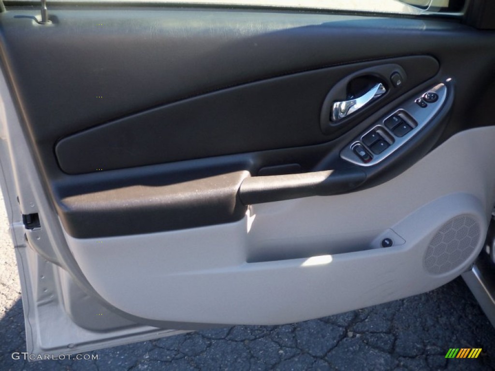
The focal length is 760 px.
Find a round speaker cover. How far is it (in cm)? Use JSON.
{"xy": [452, 245], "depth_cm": 164.1}
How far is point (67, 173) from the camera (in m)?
1.44
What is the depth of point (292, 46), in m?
1.46
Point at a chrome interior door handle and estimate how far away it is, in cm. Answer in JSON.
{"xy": [356, 103], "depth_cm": 154.0}
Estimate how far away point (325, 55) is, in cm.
147.6
